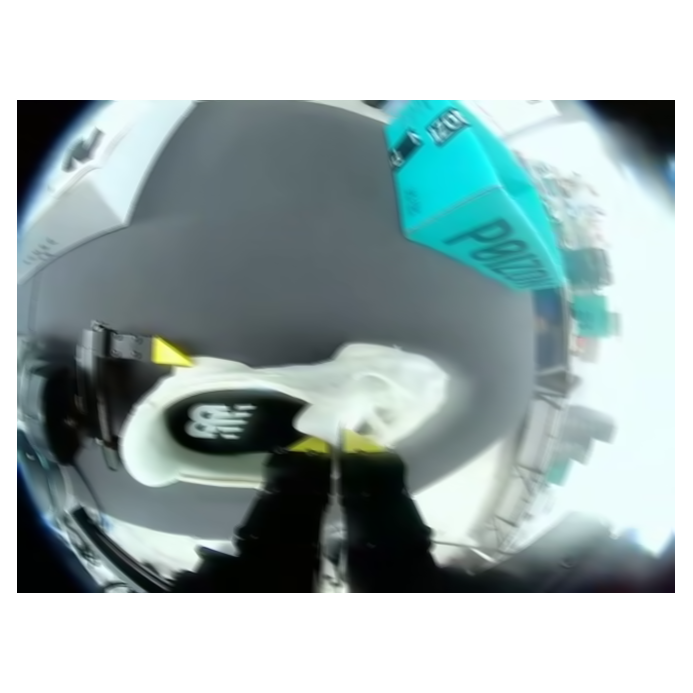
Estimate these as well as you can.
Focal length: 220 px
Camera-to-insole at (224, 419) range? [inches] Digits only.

6.0

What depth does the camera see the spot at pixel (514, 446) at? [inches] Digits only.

18.9

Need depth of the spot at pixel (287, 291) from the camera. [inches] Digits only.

8.1

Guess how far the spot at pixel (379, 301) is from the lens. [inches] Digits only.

9.7

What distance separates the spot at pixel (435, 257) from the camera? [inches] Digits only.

11.1

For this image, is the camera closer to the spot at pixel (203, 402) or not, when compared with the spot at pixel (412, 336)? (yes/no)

Yes

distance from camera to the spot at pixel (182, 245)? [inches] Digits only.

6.3

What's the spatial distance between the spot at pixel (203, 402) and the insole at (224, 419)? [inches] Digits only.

0.9

